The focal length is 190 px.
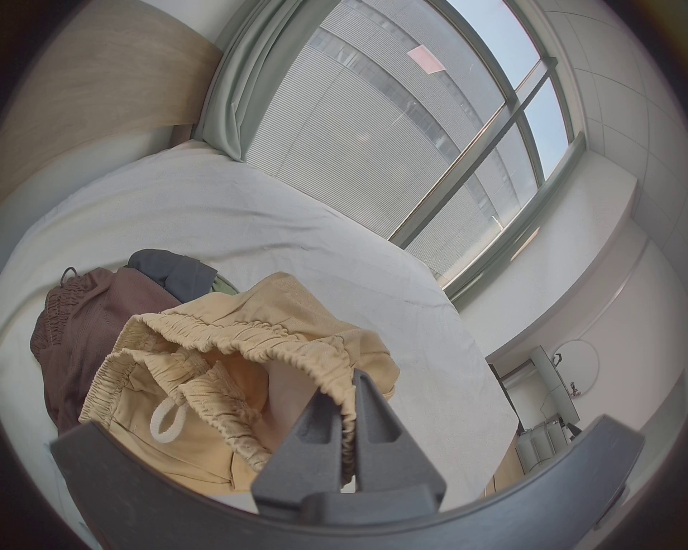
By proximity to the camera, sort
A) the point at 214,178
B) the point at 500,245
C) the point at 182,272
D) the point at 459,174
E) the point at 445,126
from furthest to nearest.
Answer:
the point at 500,245, the point at 459,174, the point at 445,126, the point at 214,178, the point at 182,272

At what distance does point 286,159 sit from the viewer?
3.233 ft

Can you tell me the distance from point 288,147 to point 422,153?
920 millimetres

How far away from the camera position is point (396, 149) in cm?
107.8

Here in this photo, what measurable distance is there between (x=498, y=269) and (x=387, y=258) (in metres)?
1.55

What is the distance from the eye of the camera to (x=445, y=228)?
4.856 ft

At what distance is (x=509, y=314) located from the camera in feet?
4.79

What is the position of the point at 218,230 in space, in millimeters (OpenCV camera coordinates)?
(-312, -113, 399)

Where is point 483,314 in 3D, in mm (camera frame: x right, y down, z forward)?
(1495, 416, 1678)

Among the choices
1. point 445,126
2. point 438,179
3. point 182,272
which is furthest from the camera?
point 438,179

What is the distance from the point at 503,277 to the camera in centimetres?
159.4

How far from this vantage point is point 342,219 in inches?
42.28

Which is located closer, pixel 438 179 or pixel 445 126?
pixel 445 126

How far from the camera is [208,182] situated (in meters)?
0.50

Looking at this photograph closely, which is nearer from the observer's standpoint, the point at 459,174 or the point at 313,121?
the point at 313,121

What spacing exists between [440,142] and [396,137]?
368mm

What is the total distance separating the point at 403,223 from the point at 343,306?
1222 millimetres

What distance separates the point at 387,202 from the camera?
1.34 metres

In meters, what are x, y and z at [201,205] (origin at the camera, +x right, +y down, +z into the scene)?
(-0.394, -0.194, 0.414)

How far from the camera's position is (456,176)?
1.17 metres

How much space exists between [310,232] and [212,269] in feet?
1.47

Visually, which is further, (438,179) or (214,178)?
(438,179)

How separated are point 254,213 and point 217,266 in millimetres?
279
